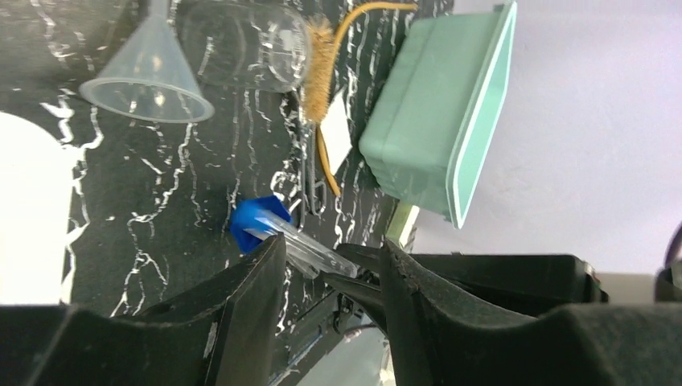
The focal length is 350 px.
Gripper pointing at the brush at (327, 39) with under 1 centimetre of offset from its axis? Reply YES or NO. NO.
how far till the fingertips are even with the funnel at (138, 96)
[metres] About 0.101 metres.
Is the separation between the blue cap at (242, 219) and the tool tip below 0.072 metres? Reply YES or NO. NO.
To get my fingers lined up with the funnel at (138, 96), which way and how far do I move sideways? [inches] Left: 4.7 inches.
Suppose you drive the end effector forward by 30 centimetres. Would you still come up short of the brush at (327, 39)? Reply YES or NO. NO.
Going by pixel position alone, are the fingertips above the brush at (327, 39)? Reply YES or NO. NO.
